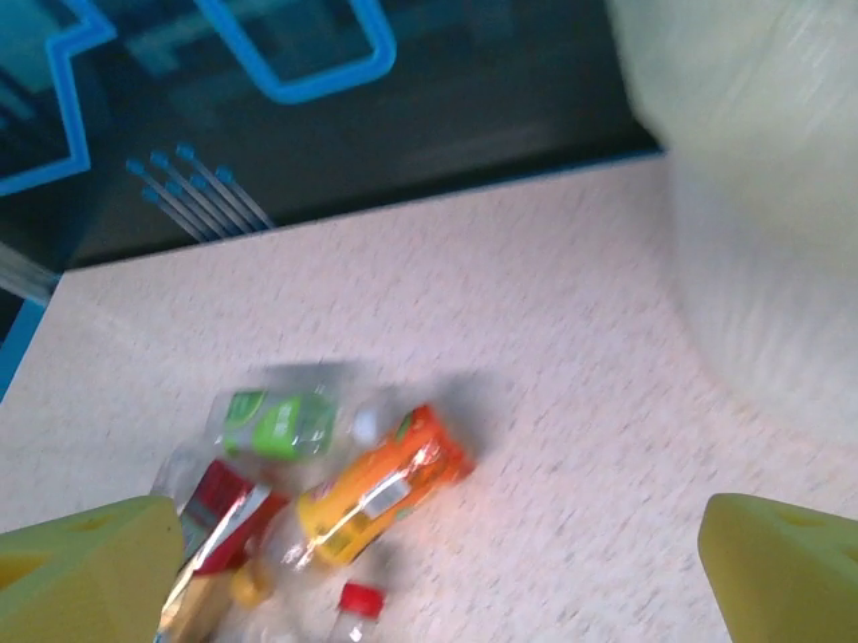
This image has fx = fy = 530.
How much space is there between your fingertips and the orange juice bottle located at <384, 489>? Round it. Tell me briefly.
Estimated at 11 in.
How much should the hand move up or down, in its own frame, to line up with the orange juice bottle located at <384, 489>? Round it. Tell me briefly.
You'd move 7 in down.
